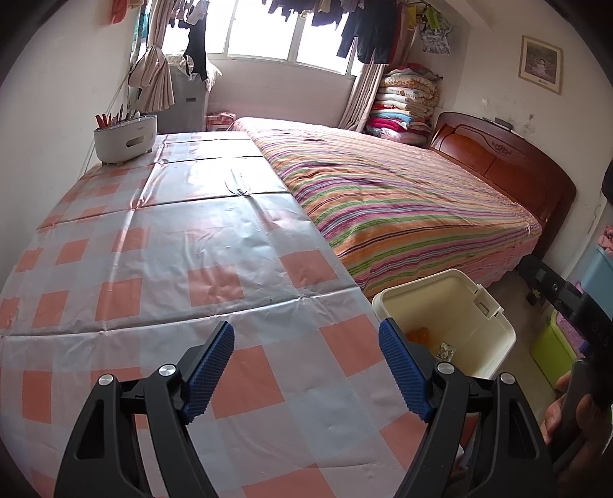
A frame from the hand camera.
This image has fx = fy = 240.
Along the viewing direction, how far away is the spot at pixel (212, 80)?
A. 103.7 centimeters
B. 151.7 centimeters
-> B. 151.7 centimeters
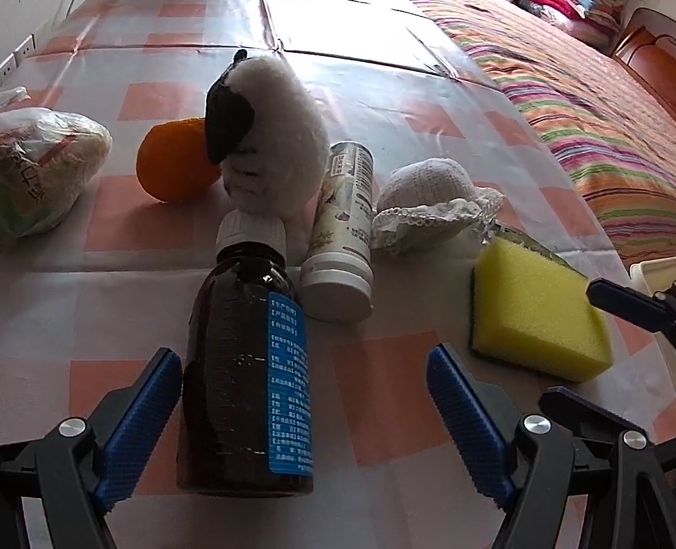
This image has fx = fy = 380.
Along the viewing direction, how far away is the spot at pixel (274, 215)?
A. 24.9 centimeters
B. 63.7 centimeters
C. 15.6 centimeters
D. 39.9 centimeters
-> C. 15.6 centimeters
